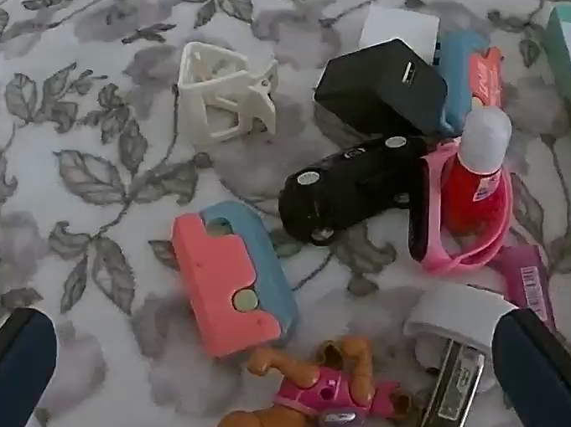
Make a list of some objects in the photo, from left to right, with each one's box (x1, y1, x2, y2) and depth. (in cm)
1. white plastic cube frame: [178, 42, 278, 147]; 25.6 cm
2. black box: [314, 39, 446, 136]; 22.4 cm
3. white tape roll: [403, 282, 515, 392]; 17.3 cm
4. pink wristband: [409, 140, 514, 274]; 21.4 cm
5. red bottle with white cap: [441, 106, 511, 234]; 20.1 cm
6. purple tube: [490, 244, 555, 330]; 21.3 cm

